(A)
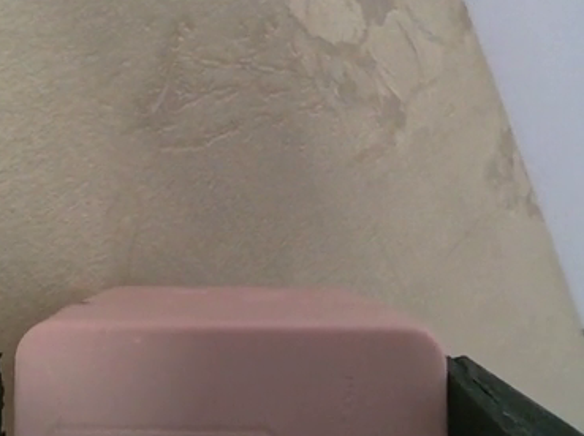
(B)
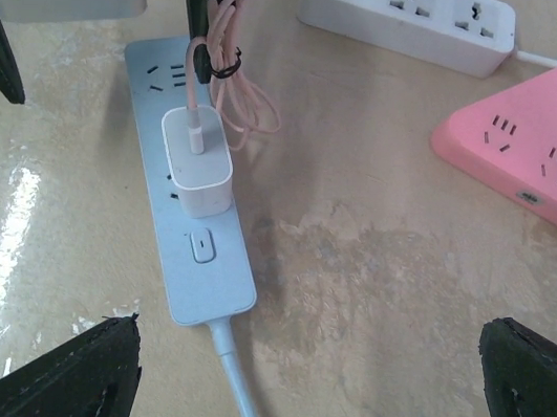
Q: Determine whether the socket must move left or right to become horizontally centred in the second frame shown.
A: left
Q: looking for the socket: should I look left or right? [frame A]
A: left
